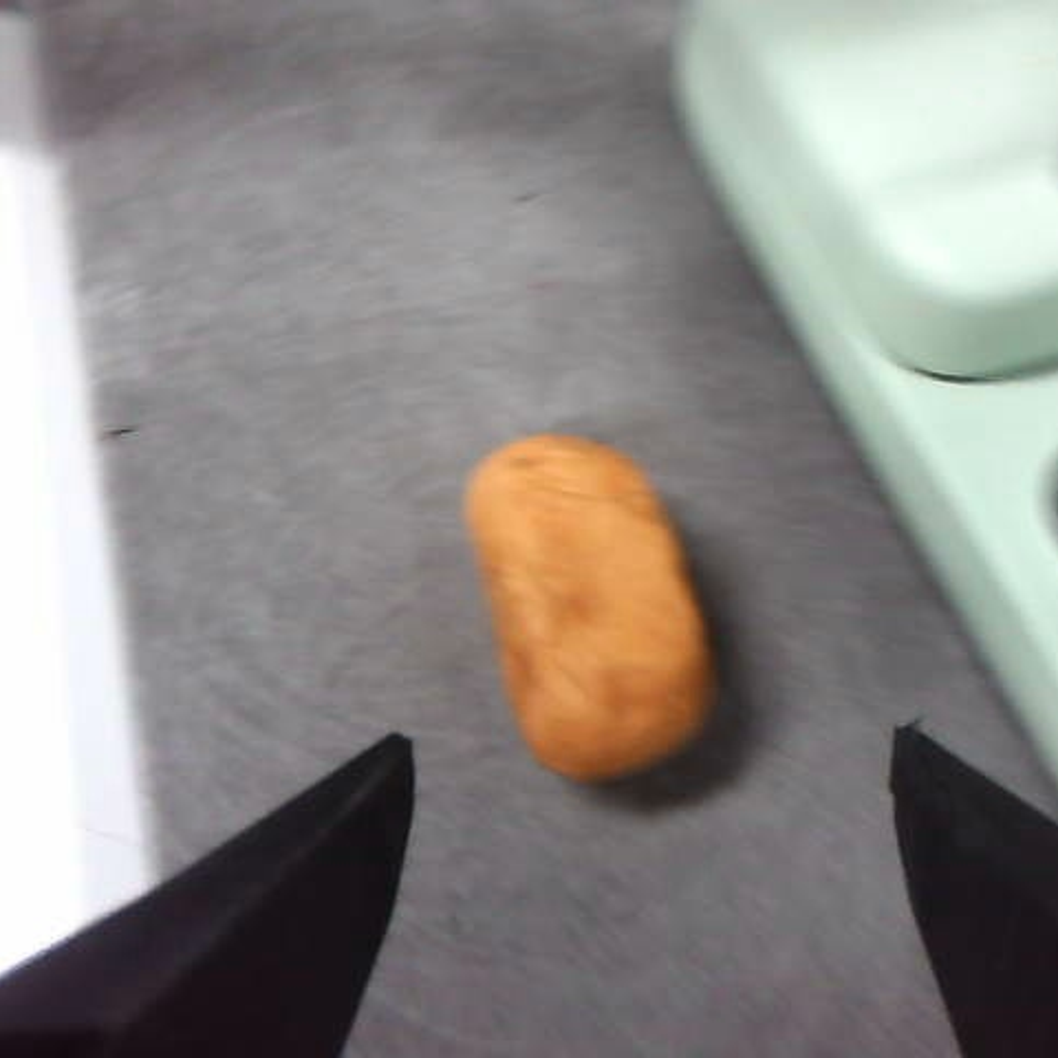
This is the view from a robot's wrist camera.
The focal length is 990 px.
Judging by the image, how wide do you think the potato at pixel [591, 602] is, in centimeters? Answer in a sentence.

The true width of the potato at pixel [591, 602] is 4.8 centimeters.

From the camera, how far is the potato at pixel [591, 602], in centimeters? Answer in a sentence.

Relative to the camera, the potato at pixel [591, 602] sits at a depth of 23.1 centimeters.

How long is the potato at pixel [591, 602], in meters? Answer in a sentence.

Based on the photo, the length of the potato at pixel [591, 602] is estimated at 0.090 meters.

